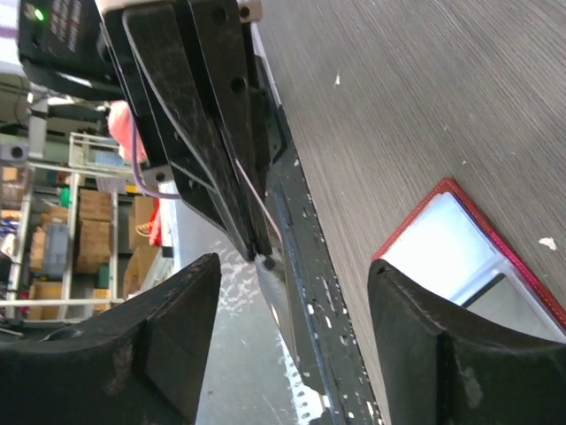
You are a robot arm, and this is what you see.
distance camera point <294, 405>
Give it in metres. Around 0.424 m.
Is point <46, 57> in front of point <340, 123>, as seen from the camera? Yes
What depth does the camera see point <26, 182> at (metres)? I'd estimate 3.570 m.
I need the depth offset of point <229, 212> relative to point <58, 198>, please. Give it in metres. Just about -3.443 m.
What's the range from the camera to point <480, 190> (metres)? 0.265 m.
